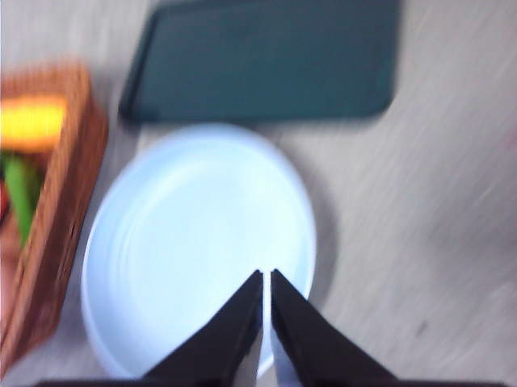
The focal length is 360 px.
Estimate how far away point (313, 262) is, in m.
0.231
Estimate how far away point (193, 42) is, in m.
0.355
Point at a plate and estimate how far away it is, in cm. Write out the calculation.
Pixel: (208, 209)
Edges: (82, 289), (302, 184)
Apparent size = sqrt((302 - 82)**2 + (289 - 184)**2) = 244 px
Real size ~ 19.4 cm
Depth = focal length * real size / apparent size = 360 * 19.4 / 244 = 28.6 cm
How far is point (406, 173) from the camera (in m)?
0.241
